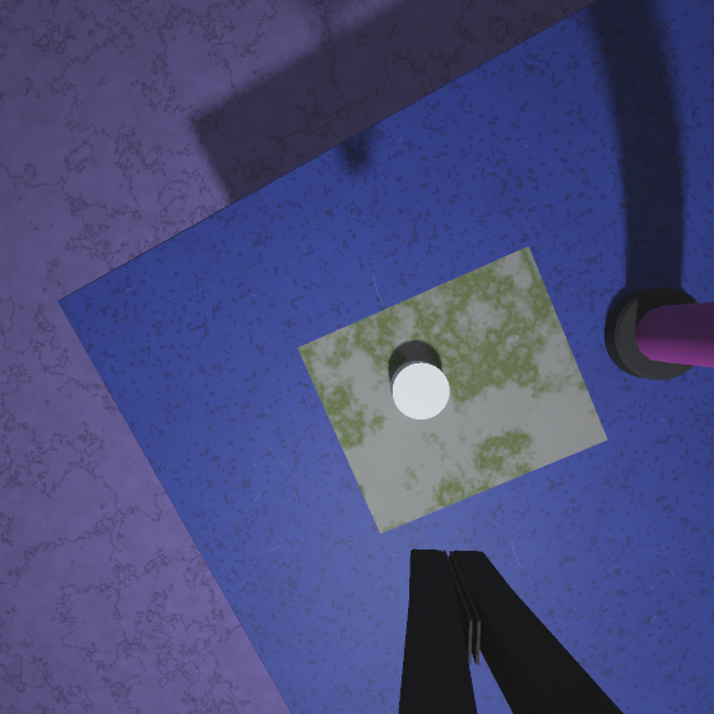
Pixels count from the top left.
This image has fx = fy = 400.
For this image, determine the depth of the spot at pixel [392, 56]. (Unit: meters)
Relative to the camera, the spot at pixel [392, 56] sits at a depth of 1.267 meters.

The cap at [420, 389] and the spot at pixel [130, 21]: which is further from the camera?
Of the cap at [420, 389] and the spot at pixel [130, 21], the more distant from the viewpoint is the spot at pixel [130, 21].

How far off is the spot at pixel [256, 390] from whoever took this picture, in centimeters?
Seen from the camera, the spot at pixel [256, 390] lies at a depth of 41.9 centimeters.

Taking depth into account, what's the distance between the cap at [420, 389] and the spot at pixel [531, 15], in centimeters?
Straight-line distance, the cap at [420, 389] to the spot at pixel [531, 15]: 147.1 centimeters.

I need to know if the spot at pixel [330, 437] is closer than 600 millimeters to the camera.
Yes.

